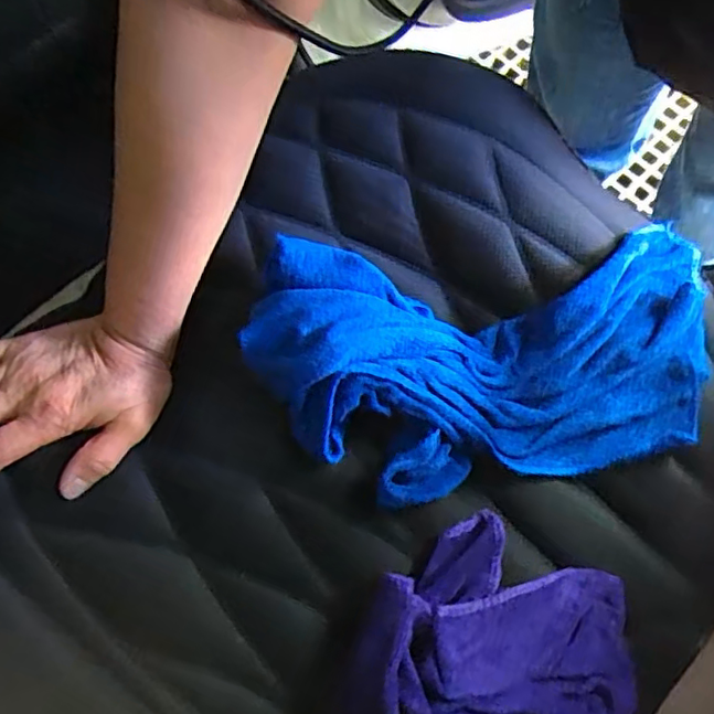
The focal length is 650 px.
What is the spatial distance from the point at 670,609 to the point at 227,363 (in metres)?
0.351

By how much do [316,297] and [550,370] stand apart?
0.168 metres

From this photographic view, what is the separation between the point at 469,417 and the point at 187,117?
242 mm

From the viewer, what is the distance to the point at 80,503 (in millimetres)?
392

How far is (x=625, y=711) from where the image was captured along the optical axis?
0.392 meters

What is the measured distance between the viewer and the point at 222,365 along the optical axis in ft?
1.471

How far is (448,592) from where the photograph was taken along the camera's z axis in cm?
39.5

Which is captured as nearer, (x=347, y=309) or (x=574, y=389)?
(x=347, y=309)

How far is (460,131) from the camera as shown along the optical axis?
0.462 metres

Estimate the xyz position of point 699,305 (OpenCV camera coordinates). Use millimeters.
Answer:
(237, -36, 451)

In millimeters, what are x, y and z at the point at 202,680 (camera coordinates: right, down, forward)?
(-98, 205, 411)

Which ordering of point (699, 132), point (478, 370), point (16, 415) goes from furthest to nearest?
point (699, 132) > point (478, 370) > point (16, 415)

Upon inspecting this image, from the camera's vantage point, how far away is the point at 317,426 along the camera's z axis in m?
0.395

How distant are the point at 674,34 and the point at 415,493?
1.163 feet

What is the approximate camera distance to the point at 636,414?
1.453 feet

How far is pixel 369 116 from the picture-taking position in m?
0.473

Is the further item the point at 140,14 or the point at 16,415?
the point at 16,415

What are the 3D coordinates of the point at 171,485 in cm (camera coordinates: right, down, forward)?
(-11.8, 8.2, 41.4)

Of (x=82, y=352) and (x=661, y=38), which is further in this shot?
(x=661, y=38)

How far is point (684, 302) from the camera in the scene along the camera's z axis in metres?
0.444

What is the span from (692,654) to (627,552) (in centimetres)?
7.6

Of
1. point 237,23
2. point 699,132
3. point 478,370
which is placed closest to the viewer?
point 237,23

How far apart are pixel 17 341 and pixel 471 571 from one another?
0.320m
